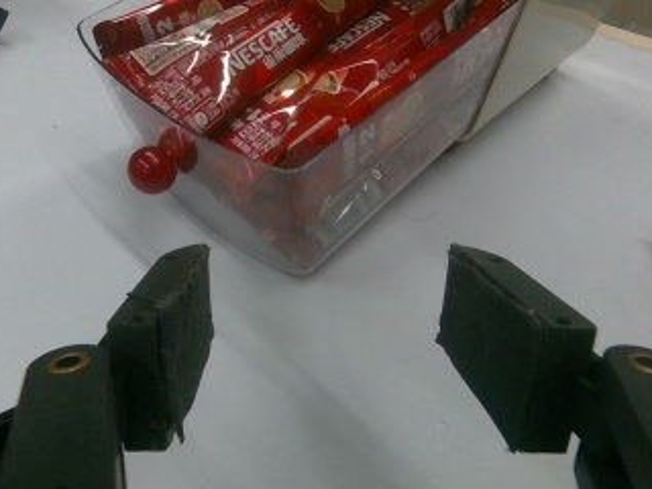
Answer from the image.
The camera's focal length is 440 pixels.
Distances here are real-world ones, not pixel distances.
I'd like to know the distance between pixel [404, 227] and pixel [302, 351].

around 7.6 centimetres

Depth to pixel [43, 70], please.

around 24.8 centimetres

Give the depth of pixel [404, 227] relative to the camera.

around 19.7 centimetres

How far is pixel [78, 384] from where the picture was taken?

around 5.8 centimetres

